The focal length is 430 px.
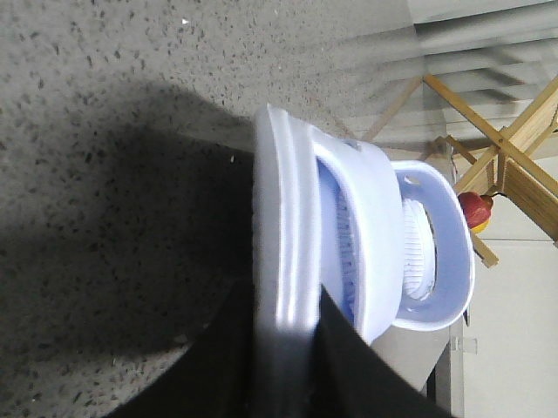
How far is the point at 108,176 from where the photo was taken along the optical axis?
0.463 ft

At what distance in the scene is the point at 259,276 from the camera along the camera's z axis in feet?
0.311

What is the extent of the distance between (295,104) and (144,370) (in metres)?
0.184

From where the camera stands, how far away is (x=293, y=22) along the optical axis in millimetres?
279

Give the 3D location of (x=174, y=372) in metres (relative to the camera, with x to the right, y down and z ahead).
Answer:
(-0.017, 0.030, 0.072)

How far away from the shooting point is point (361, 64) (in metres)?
0.433

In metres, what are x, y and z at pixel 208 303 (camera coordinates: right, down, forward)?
(-0.031, 0.049, 0.190)

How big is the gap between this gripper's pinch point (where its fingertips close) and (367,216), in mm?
50

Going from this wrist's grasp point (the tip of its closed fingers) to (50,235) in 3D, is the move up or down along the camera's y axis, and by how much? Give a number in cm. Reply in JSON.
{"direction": "up", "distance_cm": 2.1}

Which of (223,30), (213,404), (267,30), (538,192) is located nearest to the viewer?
(213,404)

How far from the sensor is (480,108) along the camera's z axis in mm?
1218

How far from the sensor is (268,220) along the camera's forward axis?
97 mm

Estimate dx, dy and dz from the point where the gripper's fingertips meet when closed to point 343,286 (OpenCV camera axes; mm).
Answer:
(23, 0, 34)

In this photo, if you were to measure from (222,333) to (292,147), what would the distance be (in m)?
0.047

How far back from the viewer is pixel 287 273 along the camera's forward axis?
3.59 inches

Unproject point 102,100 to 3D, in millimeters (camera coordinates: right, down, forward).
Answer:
(-57, -29, 140)

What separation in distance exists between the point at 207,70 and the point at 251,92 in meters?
0.040

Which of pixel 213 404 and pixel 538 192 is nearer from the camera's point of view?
pixel 213 404

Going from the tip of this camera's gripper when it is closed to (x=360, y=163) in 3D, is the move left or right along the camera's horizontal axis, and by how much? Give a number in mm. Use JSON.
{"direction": "right", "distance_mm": 32}

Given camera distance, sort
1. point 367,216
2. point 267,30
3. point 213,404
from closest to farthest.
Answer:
point 213,404, point 367,216, point 267,30

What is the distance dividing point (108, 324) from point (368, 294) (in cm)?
8.6

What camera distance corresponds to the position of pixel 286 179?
0.100 metres

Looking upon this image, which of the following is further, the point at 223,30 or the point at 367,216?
the point at 223,30

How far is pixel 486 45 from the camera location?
2.998 ft

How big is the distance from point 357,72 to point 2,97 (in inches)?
14.06

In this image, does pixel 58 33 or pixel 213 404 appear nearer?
pixel 213 404

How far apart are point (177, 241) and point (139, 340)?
3.8cm
